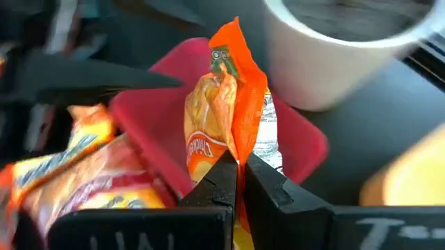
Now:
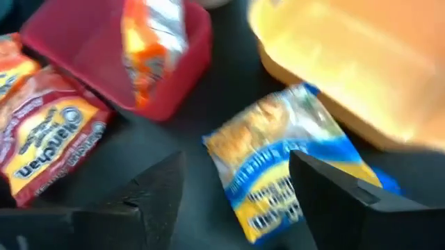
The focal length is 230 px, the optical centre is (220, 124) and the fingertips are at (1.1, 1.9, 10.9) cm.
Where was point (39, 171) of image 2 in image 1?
out of view
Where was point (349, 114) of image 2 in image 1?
out of view
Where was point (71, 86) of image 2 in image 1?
[143, 167]
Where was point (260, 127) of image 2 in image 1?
out of view
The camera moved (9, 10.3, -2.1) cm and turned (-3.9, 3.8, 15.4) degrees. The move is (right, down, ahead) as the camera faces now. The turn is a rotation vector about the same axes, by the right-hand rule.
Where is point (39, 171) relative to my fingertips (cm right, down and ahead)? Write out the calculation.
In image 1: out of view, so can't triangulate
Depth by eye ≈ 24.4 cm
Right of the camera ≈ -19.6 cm
Down from the camera ≈ 5.1 cm
From the fingertips = (right, down, depth) - fingertips = (-19.6, 5.1, 24.4) - (1.1, 1.9, 10.9) = (-20.7, 3.2, 13.5) cm
Is that point where the fingertips would close? no
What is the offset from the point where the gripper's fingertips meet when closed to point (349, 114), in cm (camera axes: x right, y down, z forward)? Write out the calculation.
In image 1: out of view, so can't triangulate
Depth by eye ≈ 21.2 cm
Right of the camera = (x - centre x) * depth / focal length = (349 - 220) * 21.2 / 230 = 11.9 cm
Down from the camera = (y - centre y) * depth / focal length = (114 - 124) * 21.2 / 230 = -0.9 cm
From the fingertips = (right, down, depth) - fingertips = (11.9, -0.9, 21.2) - (1.1, 1.9, 10.9) = (10.8, -2.8, 10.3) cm
Is that point where the fingertips would close? no
